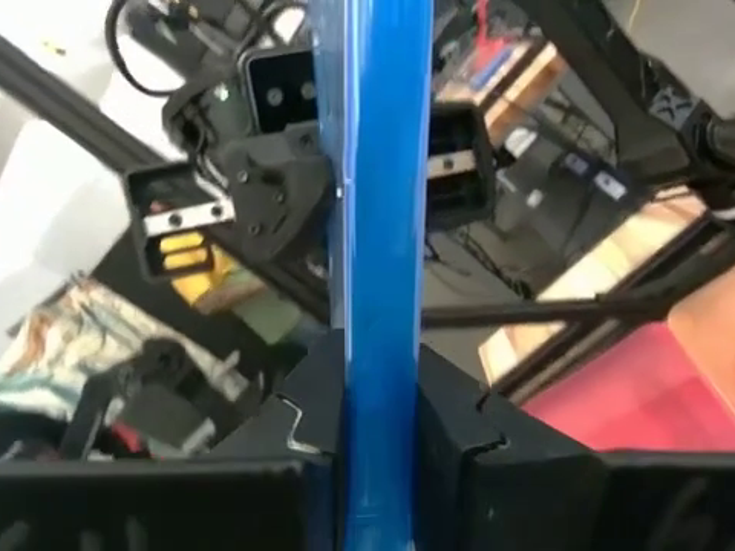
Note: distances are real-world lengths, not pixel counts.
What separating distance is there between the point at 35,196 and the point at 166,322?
4.557 feet

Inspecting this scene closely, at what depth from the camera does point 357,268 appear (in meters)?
0.075

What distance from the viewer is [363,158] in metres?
0.072

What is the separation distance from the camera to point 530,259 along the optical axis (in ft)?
6.276

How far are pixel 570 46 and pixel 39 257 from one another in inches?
142.54

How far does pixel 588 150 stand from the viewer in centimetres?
197.6

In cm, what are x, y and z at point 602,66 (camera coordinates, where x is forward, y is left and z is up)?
(46.5, -21.2, 19.0)

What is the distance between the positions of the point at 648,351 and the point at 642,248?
7.94 inches

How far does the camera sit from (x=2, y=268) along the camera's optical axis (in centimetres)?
325.1

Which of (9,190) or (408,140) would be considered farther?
(9,190)

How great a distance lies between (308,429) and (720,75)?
8.715 feet

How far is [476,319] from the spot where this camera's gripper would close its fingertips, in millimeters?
457

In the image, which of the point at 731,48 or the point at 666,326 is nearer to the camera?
the point at 666,326

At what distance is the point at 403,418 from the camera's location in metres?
0.080

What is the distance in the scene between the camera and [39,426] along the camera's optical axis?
1152 mm

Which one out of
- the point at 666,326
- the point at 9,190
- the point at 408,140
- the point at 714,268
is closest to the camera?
the point at 408,140

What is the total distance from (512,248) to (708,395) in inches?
62.65

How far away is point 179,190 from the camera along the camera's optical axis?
0.244m

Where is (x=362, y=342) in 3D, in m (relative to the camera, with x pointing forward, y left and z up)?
(0.077, 0.001, -0.010)

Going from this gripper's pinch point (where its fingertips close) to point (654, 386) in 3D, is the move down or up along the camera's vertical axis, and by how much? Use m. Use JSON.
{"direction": "down", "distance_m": 0.089}

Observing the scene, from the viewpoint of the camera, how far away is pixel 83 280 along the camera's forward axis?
2.647m

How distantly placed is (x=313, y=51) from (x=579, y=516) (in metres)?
0.260

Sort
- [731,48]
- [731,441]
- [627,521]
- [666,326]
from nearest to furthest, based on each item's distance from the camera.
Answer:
[627,521], [731,441], [666,326], [731,48]

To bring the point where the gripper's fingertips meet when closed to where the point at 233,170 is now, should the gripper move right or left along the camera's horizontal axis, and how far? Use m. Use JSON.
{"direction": "left", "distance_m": 0.062}

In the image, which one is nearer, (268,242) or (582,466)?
(582,466)

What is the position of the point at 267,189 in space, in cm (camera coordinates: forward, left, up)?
(21.8, 4.5, 3.8)

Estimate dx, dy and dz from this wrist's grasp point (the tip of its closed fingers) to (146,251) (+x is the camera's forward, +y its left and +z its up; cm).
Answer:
(11.3, 10.4, 2.9)
